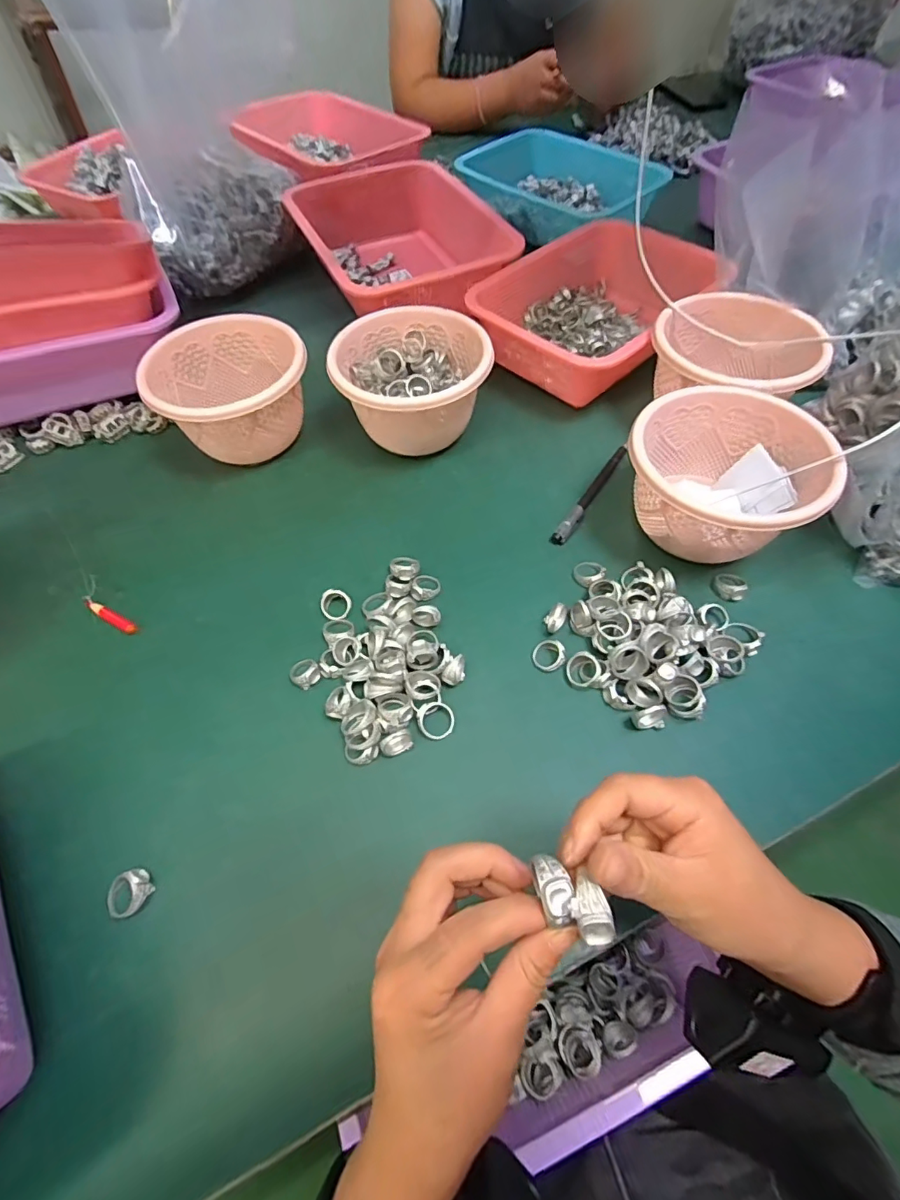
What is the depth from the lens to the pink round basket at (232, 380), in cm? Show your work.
Edges: (137, 389), (302, 389)
Actual size across the view: about 16.2 cm
Size in pixels = 302 - 137 = 165 px
Focal length: about 500 px
Distance = focal length * actual size / size in pixels = 500 * 16.2 / 165 = 49.1 cm
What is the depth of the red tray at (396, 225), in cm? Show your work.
Edges: (304, 237), (523, 237)
Actual size across the view: about 28.9 cm
Size in pixels = 523 - 304 = 219 px
Distance = focal length * actual size / size in pixels = 500 * 28.9 / 219 = 66.0 cm
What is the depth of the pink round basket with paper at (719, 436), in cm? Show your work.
Edges: (631, 465), (847, 465)
Actual size across the view: about 17.7 cm
Size in pixels = 847 - 631 = 216 px
Distance = focal length * actual size / size in pixels = 500 * 17.7 / 216 = 41.0 cm
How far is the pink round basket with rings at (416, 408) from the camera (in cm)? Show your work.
Edges: (326, 364), (494, 364)
Actual size across the view: about 16.6 cm
Size in pixels = 494 - 326 = 168 px
Distance = focal length * actual size / size in pixels = 500 * 16.6 / 168 = 49.4 cm
